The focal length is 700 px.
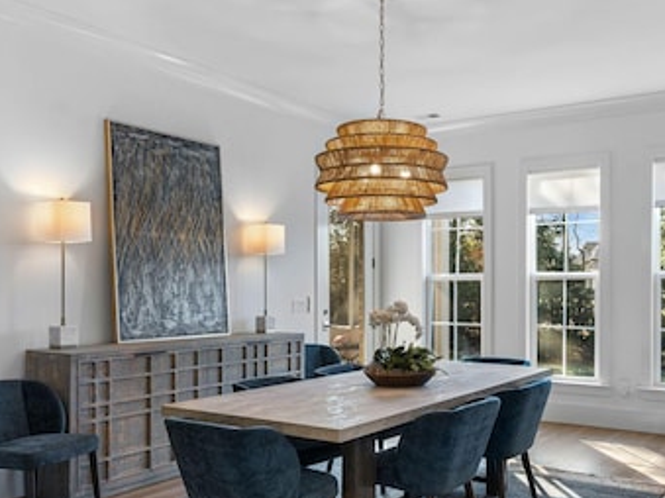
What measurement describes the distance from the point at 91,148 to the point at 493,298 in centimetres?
386

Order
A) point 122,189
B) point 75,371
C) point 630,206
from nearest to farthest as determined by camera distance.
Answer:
point 75,371 → point 122,189 → point 630,206

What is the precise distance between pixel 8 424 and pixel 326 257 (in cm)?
346

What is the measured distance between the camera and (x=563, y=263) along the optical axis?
6.41m

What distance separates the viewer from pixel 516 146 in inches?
261

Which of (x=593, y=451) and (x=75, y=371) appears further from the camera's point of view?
(x=593, y=451)

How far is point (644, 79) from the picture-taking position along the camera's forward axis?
5.38 metres

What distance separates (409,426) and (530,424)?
0.97 metres

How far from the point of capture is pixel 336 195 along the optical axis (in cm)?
358

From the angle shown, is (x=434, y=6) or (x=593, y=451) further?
(x=593, y=451)

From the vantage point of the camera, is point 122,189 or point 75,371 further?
point 122,189

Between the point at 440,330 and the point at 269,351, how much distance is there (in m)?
2.42

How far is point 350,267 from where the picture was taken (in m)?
7.20

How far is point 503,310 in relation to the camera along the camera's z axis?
6.65 m

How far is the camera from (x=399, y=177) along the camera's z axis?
11.2 feet

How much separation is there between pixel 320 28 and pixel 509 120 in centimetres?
273

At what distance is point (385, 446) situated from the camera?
5495 millimetres

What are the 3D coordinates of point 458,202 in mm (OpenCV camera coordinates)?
(1292, -465, 7109)

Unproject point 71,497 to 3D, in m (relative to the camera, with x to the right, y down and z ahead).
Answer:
(-1.45, 1.40, 3.99)

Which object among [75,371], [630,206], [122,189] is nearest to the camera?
[75,371]

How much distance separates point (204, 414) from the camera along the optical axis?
2.97 m

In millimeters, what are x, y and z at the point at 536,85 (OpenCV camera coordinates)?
(1645, -1309, 5588)

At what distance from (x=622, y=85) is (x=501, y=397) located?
327cm
